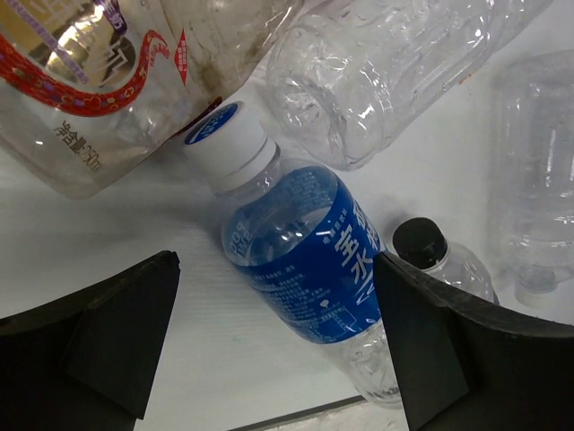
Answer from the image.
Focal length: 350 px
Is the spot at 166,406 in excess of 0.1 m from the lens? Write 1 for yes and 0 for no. 1
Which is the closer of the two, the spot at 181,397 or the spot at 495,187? The spot at 181,397, by the look of it.
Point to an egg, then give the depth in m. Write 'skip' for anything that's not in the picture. skip
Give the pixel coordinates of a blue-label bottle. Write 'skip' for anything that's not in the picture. 300,260
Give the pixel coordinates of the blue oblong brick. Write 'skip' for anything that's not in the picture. skip
